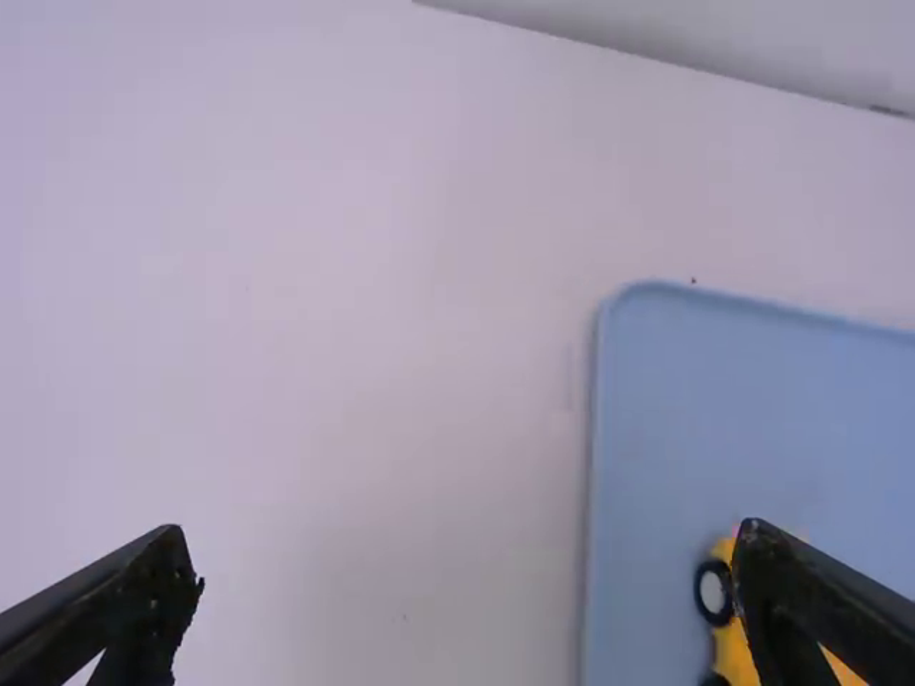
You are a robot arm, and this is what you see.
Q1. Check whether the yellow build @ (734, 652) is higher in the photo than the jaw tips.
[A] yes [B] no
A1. B

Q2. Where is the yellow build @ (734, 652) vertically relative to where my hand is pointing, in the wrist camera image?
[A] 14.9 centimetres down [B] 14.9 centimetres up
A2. A

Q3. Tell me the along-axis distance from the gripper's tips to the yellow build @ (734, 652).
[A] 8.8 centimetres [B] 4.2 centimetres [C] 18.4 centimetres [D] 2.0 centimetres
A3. A

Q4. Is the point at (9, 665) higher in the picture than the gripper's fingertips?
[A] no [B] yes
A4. A

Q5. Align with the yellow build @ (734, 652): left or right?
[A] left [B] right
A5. B

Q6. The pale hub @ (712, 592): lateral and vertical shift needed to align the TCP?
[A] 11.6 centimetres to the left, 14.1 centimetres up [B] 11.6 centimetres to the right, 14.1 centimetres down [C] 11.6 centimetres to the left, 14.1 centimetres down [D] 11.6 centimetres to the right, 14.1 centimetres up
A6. B

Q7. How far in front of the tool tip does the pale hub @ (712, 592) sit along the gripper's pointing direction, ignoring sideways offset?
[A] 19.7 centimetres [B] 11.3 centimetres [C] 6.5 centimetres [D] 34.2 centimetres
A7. B

